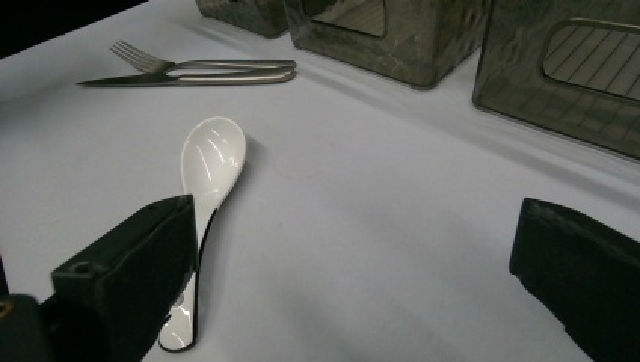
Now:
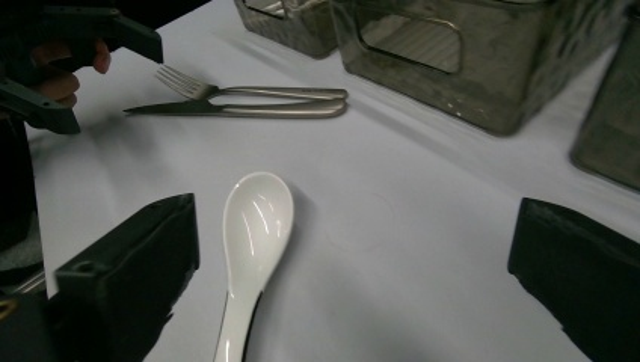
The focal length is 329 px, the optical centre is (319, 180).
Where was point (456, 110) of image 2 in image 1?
[386, 71]
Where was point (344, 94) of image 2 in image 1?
[293, 64]
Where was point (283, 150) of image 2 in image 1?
[237, 108]
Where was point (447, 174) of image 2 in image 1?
[379, 118]
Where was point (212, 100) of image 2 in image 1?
[168, 73]
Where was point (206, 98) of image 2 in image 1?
[162, 72]
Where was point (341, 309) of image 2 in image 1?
[288, 220]
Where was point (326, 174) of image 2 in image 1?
[276, 124]
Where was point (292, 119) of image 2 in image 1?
[245, 85]
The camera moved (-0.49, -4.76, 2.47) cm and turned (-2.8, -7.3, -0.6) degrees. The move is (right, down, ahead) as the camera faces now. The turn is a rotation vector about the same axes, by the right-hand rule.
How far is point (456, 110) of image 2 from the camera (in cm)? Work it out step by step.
In image 1: (386, 71)
Lens distortion: small
Without the rotation = (386, 71) rotated by (2.8, 7.3, 0.6) degrees = (434, 50)
Shift in y = 50 - 110 = -60 px
Pixels from centre = 50 - 180 = -130 px
Depth = (focal length * move down - pixels from centre * move ahead) / shift = (329 * (-4.76) - (-130) * 2.47) / (-60) = (-1566.04 - (-321.1)) / (-60) = -1244.94 / (-60) = 20.7 cm
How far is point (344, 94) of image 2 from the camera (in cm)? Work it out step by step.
In image 1: (293, 64)
Lens distortion: small
Without the rotation = (293, 64) rotated by (2.8, 7.3, 0.6) degrees = (336, 46)
Shift in y = 46 - 94 = -48 px
Pixels from centre = 46 - 180 = -134 px
Depth = (focal length * move down - pixels from centre * move ahead) / shift = (329 * (-4.76) - (-134) * 2.47) / (-48) = (-1566.04 - (-330.98)) / (-48) = -1235.06 / (-48) = 25.7 cm
